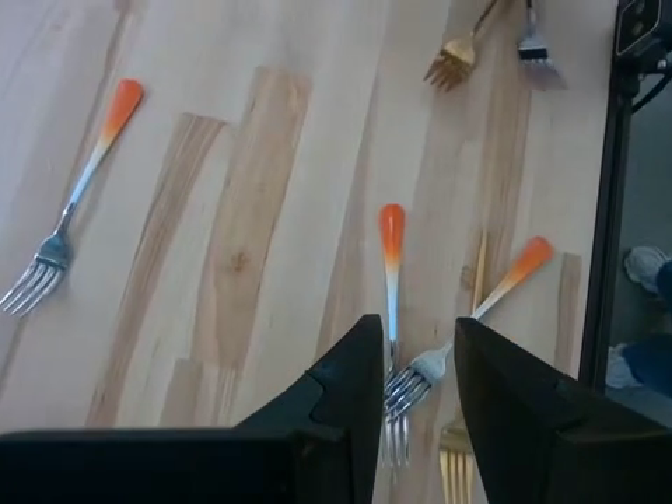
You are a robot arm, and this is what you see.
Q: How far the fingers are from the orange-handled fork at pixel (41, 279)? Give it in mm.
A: 294
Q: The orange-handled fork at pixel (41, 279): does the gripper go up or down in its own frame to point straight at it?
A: down
